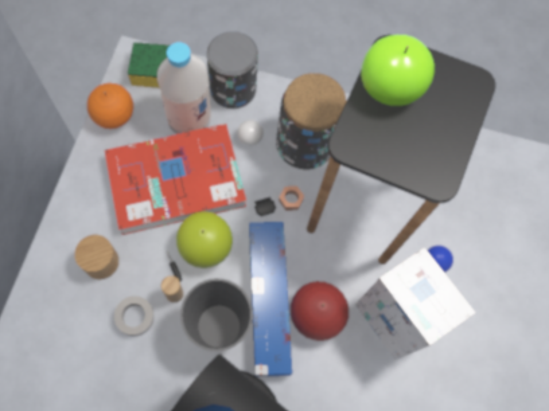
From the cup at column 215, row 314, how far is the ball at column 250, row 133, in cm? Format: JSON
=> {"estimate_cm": 26.8}
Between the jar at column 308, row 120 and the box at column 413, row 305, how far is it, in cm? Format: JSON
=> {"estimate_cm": 26.9}
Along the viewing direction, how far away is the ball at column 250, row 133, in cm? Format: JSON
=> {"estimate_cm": 93.8}
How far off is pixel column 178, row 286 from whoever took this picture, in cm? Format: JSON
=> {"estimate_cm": 83.5}
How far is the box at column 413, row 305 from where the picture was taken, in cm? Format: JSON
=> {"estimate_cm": 73.5}
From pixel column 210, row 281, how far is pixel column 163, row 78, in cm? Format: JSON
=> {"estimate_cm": 27.9}
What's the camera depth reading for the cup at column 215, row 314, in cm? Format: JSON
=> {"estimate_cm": 88.2}
